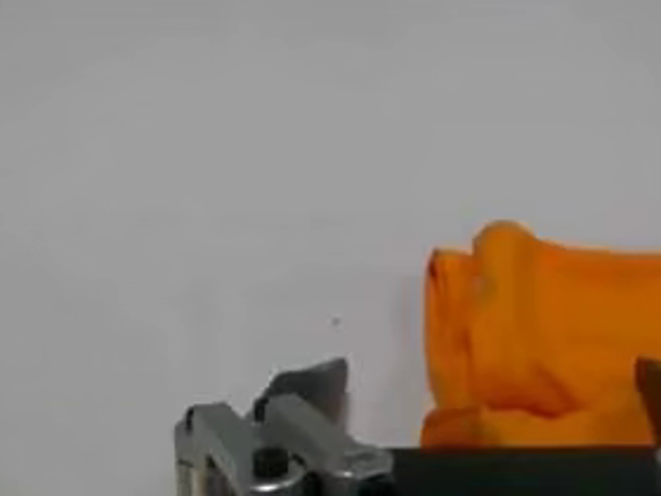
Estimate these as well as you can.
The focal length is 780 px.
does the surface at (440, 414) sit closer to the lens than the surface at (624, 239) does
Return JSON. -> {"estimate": true}
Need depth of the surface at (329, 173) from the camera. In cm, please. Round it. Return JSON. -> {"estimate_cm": 32}
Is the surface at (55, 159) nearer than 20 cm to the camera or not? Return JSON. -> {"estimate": false}
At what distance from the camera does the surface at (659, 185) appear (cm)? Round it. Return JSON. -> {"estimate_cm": 32}
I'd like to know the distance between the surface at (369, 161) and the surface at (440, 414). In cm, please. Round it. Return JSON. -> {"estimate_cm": 12}
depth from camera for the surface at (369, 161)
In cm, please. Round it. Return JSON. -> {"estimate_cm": 33}
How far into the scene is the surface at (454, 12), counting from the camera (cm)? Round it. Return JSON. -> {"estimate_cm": 44}
